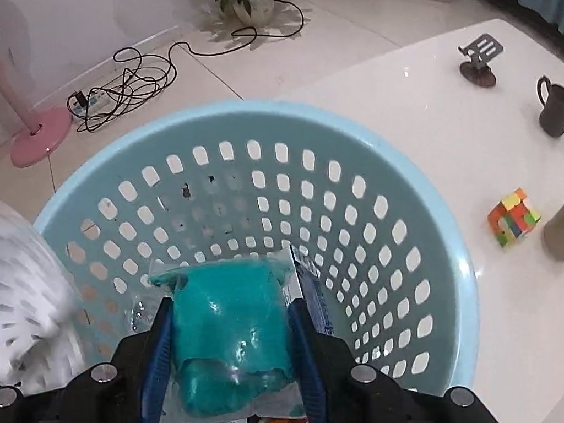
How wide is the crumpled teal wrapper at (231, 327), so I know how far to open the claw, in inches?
About 1.4 in across.
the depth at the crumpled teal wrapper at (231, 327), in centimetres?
About 9.6 cm.
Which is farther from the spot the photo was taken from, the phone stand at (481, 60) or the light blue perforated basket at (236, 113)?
The phone stand is the more distant one.
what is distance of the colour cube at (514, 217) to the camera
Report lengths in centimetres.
It's 33.2 cm away.
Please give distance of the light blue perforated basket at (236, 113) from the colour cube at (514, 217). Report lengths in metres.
~0.388 m
